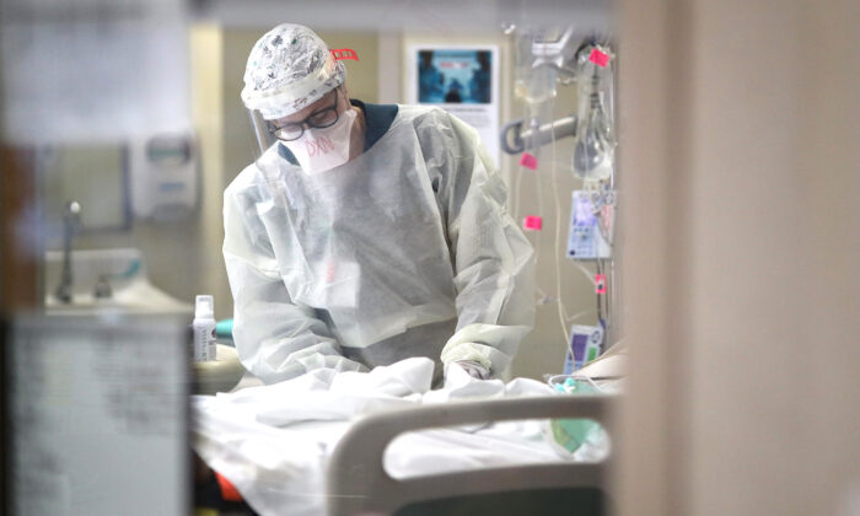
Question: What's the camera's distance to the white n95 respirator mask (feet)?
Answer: 9.5 ft

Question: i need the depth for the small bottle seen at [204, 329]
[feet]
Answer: 8.3 ft

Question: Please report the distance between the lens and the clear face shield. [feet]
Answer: 9.4 ft

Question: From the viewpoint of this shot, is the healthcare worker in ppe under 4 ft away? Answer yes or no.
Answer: No

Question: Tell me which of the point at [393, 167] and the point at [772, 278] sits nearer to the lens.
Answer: The point at [772, 278]

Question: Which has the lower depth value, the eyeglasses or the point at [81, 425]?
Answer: The point at [81, 425]

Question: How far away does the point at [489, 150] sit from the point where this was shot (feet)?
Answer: 9.8 ft

